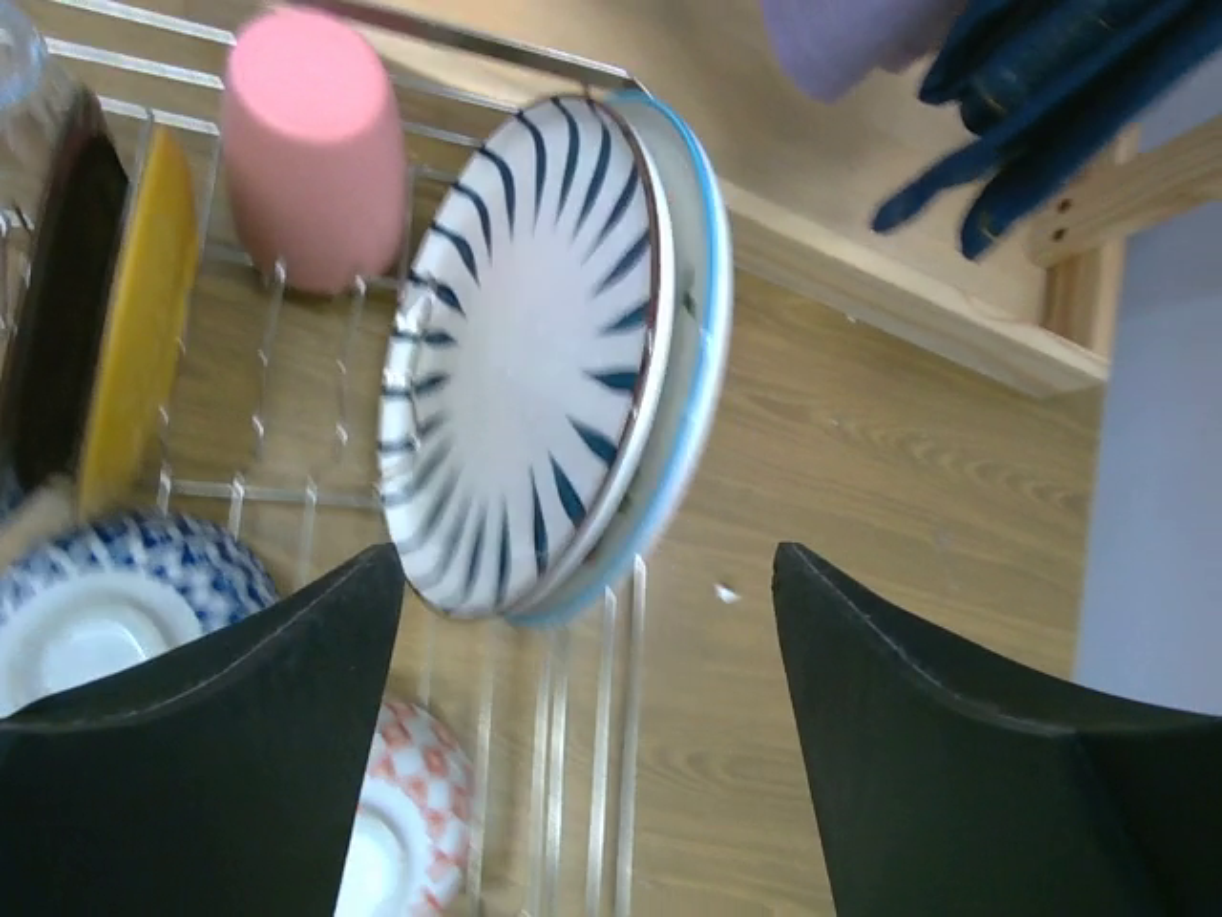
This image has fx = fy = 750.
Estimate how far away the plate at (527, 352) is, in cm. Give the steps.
Actual span ≈ 19.3 cm
Edge pixels: (463, 615), (592, 100)
Apparent span = √((592 − 463)² + (615 − 100)²) = 531 px
Distance = focal length × actual span / apparent span = 750 × 19.3 / 531 = 27.3 cm
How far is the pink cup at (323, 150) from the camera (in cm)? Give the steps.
Actual span ≈ 6.5 cm
Edge pixels: (224, 150), (403, 150)
Apparent span = 403 − 224 = 179 px
Distance = focal length × actual span / apparent span = 750 × 6.5 / 179 = 27.2 cm
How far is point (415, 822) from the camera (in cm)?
29.5
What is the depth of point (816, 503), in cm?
45.9
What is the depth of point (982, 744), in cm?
6.6
